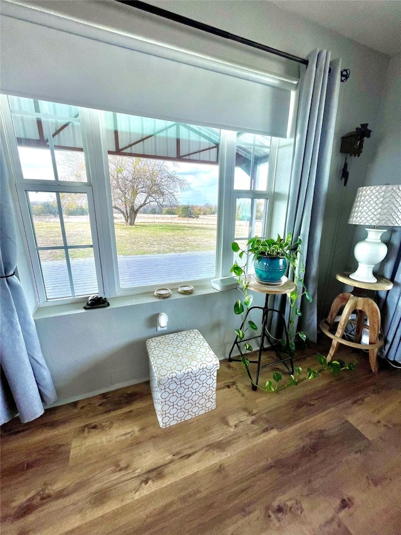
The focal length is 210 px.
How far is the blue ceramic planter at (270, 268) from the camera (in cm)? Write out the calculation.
Edge pixels: (253, 268), (286, 268)
Physical size: about 21.1 cm
Size in pixels = 286 - 253 = 33 px
Distance = focal length * physical size / size in pixels = 210 * 21.1 / 33 = 134.3 cm
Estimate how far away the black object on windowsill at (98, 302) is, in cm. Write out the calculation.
Edge pixels: (83, 306), (109, 303)
Physical size: about 16.6 cm
Size in pixels = sqrt((109 - 83)^2 + (306 - 303)^2) = 26 px
Distance = focal length * physical size / size in pixels = 210 * 16.6 / 26 = 134.1 cm
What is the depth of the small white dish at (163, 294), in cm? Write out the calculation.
Edge pixels: (153, 293), (171, 293)
Physical size: about 12.7 cm
Size in pixels = 171 - 153 = 18 px
Distance = focal length * physical size / size in pixels = 210 * 12.7 / 18 = 148.2 cm
